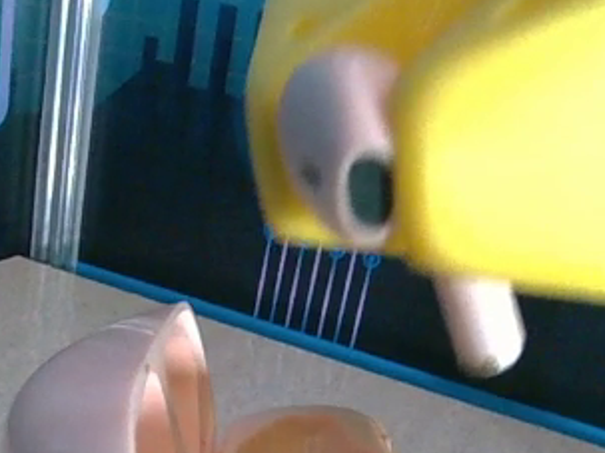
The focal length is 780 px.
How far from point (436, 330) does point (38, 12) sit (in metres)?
0.513

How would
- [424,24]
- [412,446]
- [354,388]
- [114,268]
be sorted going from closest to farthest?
[424,24], [412,446], [354,388], [114,268]

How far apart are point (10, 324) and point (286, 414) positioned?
644mm

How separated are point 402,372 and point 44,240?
1.389 feet

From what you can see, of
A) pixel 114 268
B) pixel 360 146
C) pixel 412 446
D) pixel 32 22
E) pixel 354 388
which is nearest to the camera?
pixel 360 146

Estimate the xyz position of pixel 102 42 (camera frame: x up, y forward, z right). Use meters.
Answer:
(0.194, 0.849, -0.213)

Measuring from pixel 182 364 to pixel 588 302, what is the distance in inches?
26.31

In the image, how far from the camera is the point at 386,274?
2.503 ft

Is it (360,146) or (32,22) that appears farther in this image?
(32,22)

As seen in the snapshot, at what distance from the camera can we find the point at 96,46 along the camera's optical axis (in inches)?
33.31

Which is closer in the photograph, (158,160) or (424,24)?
(424,24)

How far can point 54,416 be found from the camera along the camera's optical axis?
6.3cm

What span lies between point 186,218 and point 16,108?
20.5 centimetres

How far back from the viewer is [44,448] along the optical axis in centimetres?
6.2

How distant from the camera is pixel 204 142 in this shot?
82.0 centimetres

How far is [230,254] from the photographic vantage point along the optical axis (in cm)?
82.8

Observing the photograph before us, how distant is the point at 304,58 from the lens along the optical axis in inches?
2.80

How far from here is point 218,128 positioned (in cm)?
81.2

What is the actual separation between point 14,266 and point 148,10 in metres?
0.301

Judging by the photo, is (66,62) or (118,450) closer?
(118,450)

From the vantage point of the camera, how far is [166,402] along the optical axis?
0.073 metres

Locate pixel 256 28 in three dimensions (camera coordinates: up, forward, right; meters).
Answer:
(0.191, 0.780, -0.045)

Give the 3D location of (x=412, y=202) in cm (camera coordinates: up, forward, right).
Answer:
(0.2, 5.7, 0.8)
